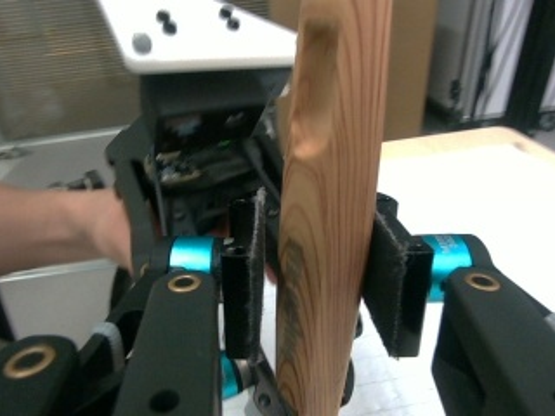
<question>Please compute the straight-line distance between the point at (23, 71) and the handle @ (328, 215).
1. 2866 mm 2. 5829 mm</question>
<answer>1</answer>
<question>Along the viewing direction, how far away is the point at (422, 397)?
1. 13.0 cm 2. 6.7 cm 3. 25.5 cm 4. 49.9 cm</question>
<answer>3</answer>
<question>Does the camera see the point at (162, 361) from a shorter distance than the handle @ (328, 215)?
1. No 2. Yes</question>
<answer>2</answer>
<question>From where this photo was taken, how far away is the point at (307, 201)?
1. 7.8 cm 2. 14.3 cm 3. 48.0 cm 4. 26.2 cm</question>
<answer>1</answer>
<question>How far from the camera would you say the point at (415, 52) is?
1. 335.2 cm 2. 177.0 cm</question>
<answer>2</answer>
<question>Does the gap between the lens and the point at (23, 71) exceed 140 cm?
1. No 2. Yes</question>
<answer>2</answer>
